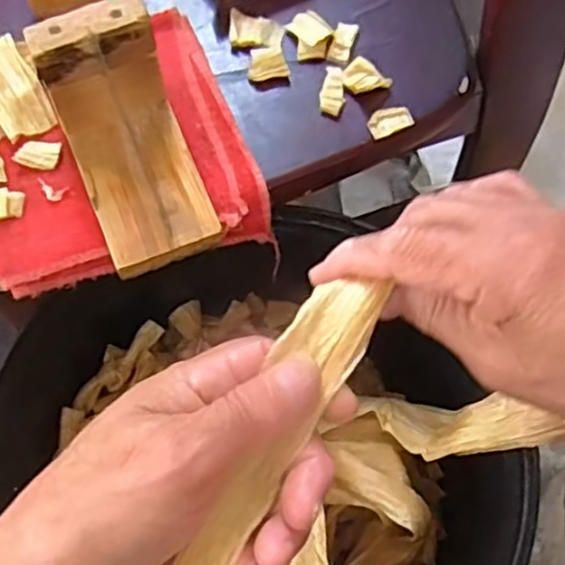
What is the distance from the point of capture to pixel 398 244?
26.5cm

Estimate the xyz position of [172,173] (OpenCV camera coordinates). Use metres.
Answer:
(-0.061, -0.058, 0.397)

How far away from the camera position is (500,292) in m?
0.246

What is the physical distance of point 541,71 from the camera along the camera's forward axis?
45.5cm

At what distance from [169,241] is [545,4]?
0.243 metres

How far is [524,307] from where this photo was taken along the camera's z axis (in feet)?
0.794

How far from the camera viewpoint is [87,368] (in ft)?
1.749

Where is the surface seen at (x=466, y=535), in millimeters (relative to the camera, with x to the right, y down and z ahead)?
(145, 200, 534)

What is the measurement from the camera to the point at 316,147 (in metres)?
0.430

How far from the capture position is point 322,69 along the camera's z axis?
44.9cm

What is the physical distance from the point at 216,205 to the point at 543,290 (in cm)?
21.2

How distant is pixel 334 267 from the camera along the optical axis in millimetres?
287

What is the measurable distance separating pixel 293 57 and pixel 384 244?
22.3 cm

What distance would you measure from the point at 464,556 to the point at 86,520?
0.398 m

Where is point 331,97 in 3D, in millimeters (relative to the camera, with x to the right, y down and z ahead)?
(30, -109, 437)

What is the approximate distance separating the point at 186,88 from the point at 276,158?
0.069 m

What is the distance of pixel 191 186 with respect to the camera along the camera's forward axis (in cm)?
39.5
